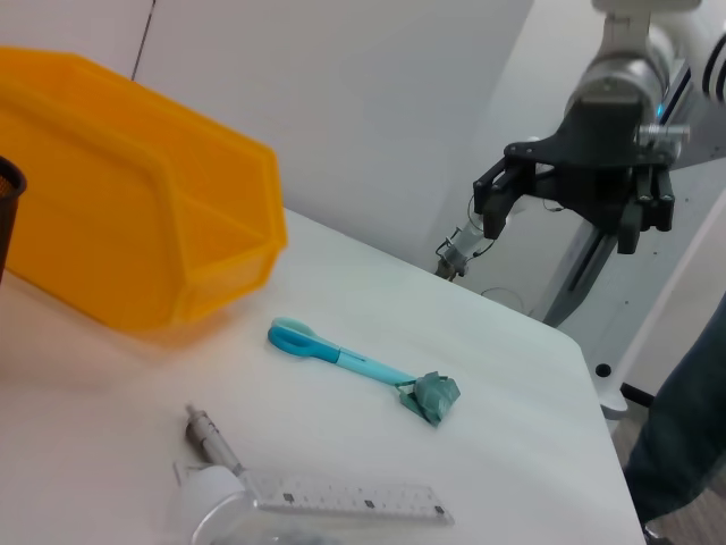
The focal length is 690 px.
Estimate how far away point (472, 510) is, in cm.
40.4
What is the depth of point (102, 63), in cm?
74.9
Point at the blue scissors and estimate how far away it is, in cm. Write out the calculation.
Pixel: (288, 334)
Opposite edges: (271, 326), (394, 385)
Size in pixels = sqrt((394 - 271)^2 + (385 - 326)^2) = 136 px
Real size ≈ 9.9 cm
Distance from the camera = focal length * real size / size in pixels = 690 * 9.9 / 136 = 50.2 cm
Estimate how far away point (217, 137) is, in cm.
50.3
